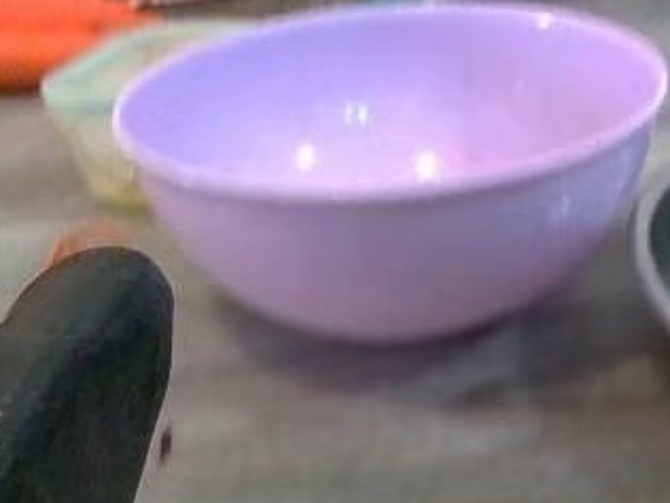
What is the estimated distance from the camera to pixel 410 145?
26.9 cm

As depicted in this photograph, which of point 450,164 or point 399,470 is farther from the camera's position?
point 450,164

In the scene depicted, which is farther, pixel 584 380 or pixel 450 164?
pixel 450 164

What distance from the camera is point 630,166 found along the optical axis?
0.180 meters

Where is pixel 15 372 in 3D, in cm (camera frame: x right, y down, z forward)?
(-2.6, 1.0, 7.2)

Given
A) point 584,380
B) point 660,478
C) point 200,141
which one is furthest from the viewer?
point 200,141

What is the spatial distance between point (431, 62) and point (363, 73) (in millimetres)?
21

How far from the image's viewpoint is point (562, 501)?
0.171m

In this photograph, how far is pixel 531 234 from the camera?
0.170 meters

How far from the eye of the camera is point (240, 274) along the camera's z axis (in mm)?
185

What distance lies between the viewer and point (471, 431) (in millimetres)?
191

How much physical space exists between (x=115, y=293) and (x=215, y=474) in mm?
112

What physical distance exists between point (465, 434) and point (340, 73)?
125mm

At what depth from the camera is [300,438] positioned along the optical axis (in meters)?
0.197

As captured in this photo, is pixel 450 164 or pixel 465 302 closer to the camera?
pixel 465 302

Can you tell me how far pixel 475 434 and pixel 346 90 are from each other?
0.121 meters

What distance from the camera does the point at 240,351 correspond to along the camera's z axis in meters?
0.228

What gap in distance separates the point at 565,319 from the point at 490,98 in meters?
0.075

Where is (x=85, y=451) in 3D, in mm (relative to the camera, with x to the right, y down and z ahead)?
(-21, 17, 75)

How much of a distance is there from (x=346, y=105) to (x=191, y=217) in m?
0.100

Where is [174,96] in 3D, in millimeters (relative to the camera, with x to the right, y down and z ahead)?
(-43, -42, 237)

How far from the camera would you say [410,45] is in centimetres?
26.5

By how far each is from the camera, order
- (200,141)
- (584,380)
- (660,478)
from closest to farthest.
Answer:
(660,478), (584,380), (200,141)
